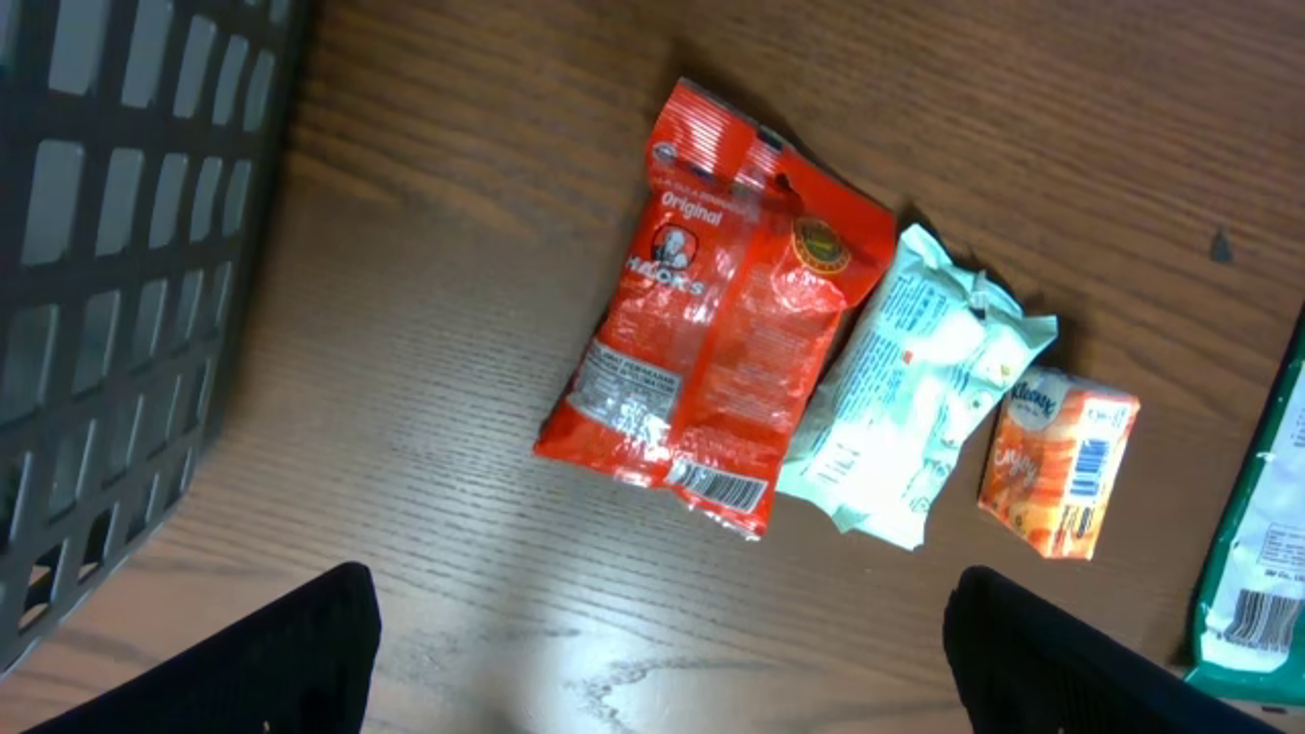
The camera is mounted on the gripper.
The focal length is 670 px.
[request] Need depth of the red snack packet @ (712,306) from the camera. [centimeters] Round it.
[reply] 26cm or so.
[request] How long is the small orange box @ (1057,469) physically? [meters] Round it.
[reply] That's around 0.07m.
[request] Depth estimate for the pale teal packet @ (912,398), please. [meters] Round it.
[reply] The depth is 0.28m.
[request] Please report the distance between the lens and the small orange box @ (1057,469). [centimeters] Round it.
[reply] Depth: 28cm.
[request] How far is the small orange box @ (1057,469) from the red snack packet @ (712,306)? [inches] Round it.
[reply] About 6in, straight-line.
